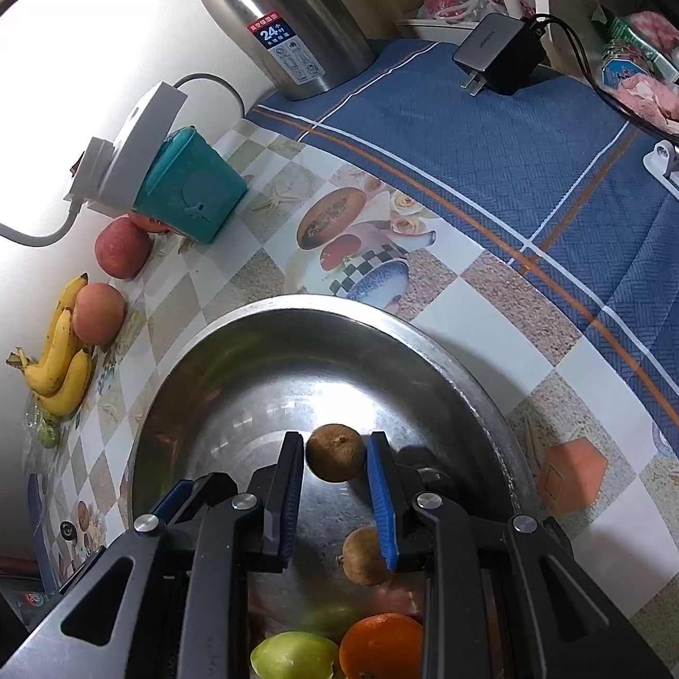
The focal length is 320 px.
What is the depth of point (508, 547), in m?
0.061
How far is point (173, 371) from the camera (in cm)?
17.8
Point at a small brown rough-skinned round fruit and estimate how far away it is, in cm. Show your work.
Pixel: (337, 451)
Endpoints: (335, 424), (335, 482)
Size in the image = 482 - 424 = 58 px
True size: about 2.4 cm
Distance from the camera = focal length * true size / size in the image = 320 * 2.4 / 58 = 13.2 cm
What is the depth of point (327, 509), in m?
0.144
